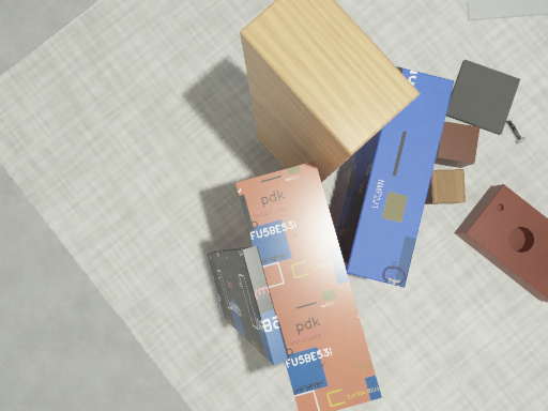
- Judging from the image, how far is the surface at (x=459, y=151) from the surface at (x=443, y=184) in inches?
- 1.2 in
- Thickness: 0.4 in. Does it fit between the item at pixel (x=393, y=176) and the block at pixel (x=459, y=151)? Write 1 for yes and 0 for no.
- 1
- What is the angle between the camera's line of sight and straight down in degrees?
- 2°
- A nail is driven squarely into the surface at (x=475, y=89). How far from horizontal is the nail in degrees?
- 90°
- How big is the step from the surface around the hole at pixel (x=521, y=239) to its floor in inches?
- 0.6 in
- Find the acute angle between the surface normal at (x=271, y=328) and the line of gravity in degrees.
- 13°
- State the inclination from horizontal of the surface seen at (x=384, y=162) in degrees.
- 0°
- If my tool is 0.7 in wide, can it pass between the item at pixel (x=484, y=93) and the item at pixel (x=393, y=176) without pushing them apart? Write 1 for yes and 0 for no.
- 1
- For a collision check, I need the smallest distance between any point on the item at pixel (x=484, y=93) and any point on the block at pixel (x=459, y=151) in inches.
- 0.4 in
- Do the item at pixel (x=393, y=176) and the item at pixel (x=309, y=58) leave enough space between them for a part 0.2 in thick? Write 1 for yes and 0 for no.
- 1
